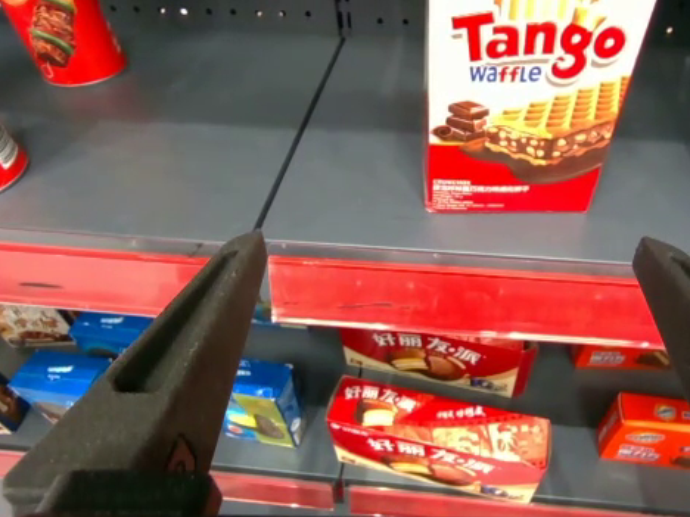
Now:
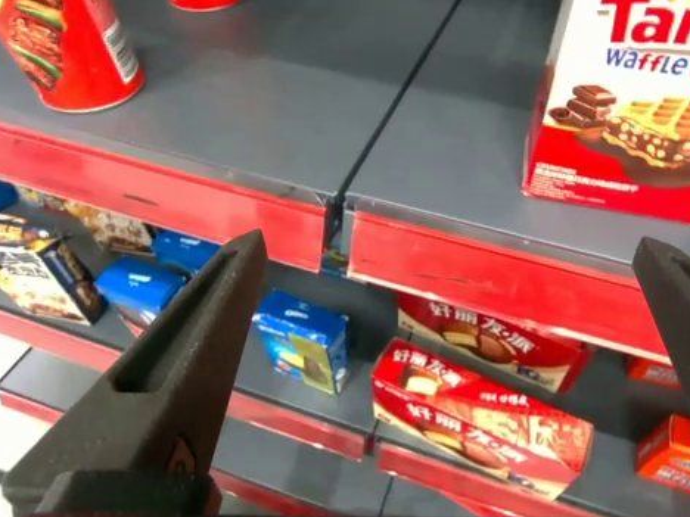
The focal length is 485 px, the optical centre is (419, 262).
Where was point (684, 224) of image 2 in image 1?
[578, 213]
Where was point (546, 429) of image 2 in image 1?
[506, 434]
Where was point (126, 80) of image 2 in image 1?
[5, 166]
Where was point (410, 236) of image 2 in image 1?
[326, 270]
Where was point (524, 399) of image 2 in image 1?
[479, 410]
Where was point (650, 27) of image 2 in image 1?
[501, 43]
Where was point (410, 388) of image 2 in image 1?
[367, 423]
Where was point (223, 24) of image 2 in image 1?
[107, 95]
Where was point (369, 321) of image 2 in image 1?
[315, 365]
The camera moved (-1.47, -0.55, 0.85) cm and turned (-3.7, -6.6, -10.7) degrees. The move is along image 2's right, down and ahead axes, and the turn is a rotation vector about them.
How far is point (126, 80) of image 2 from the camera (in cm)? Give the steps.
Same point in image 1: (5, 166)
Lens distortion: small
With the camera's turn undone = (5, 166) rotated by (3.7, 6.6, 10.7) degrees = (112, 77)
Disparity in x = 112 - 126 = -14 px
Pixels from centre = 112 - 419 = -307 px
Depth = (focal length * move right - pixels from centre * move ahead) / disparity = (485 * (-1.47) - (-307) * 0.85) / (-14) = (-712.95 - (-260.95)) / (-14) = -452 / (-14) = 32.3 cm
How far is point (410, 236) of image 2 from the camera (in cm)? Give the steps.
Same point in image 1: (326, 270)
Lens distortion: small
With the camera's turn undone = (326, 270) rotated by (3.7, 6.6, 10.7) degrees = (386, 227)
Disparity in x = 386 - 410 = -24 px
Pixels from centre = 386 - 419 = -33 px
Depth = (focal length * move right - pixels from centre * move ahead) / disparity = (485 * (-1.47) - (-33) * 0.85) / (-24) = (-712.95 - (-28.05)) / (-24) = -684.9 / (-24) = 28.5 cm
